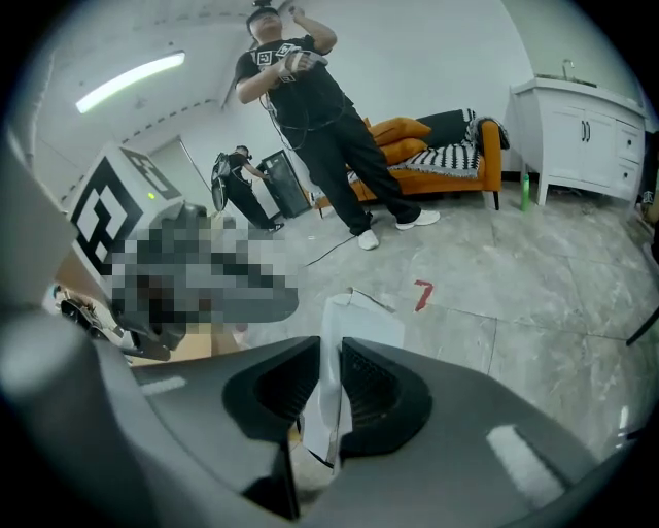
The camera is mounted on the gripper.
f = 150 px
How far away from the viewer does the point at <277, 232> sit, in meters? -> 2.235 meters.
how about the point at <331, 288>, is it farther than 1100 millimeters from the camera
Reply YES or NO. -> NO.
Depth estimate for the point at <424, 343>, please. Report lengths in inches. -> 17.2 inches.
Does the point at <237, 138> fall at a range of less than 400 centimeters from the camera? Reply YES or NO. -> YES.
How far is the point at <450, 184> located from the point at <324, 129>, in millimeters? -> 776 millimeters.
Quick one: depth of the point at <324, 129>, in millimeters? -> 593 millimeters.
